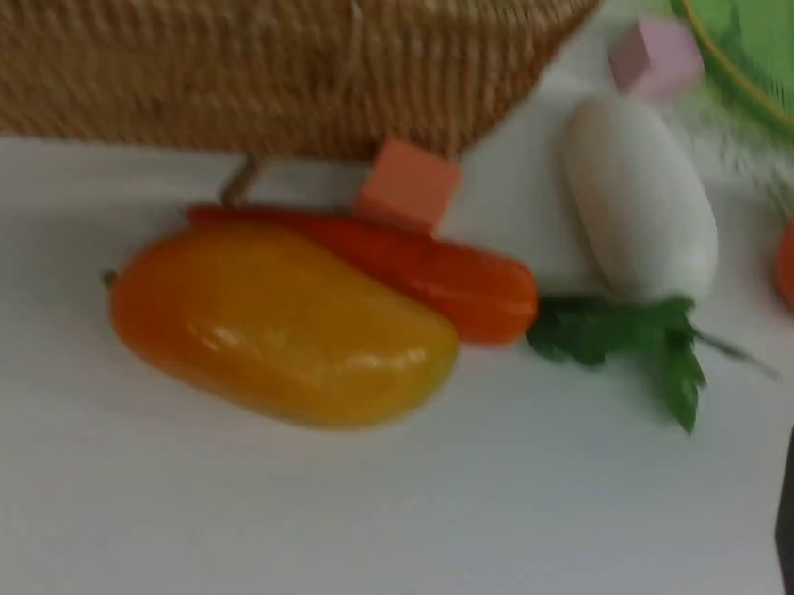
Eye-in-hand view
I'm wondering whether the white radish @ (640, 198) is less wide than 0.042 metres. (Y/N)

N.

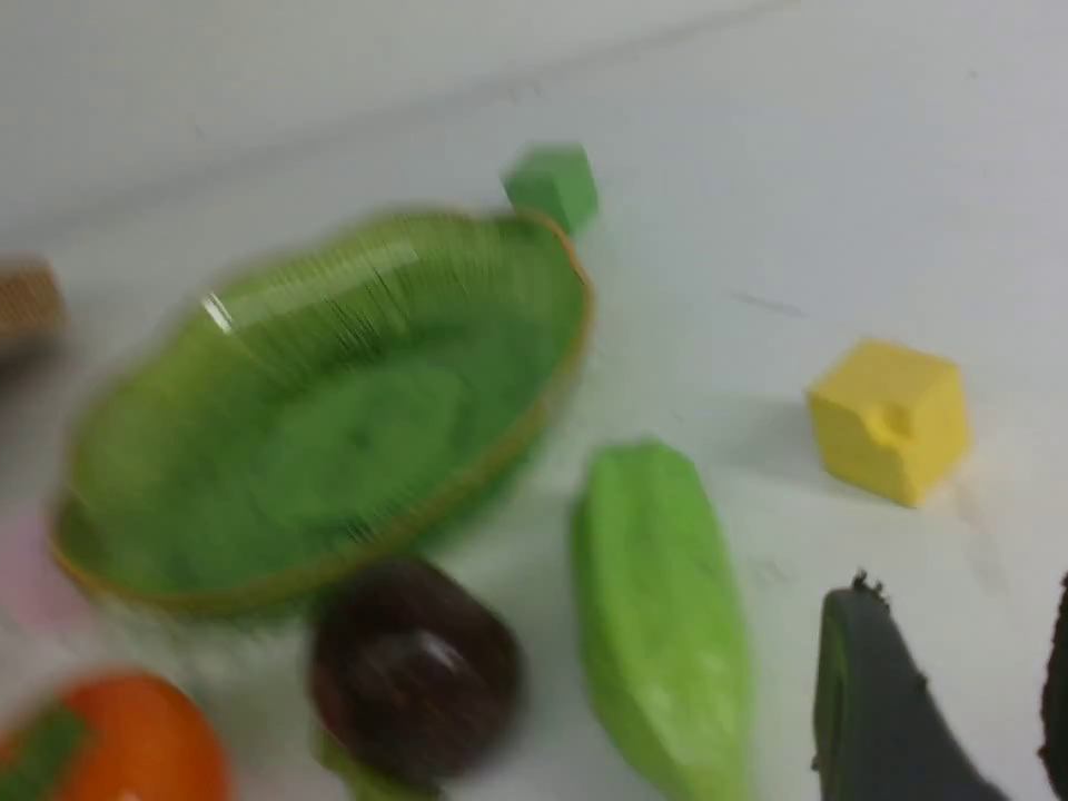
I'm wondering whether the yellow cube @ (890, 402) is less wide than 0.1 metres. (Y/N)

Y.

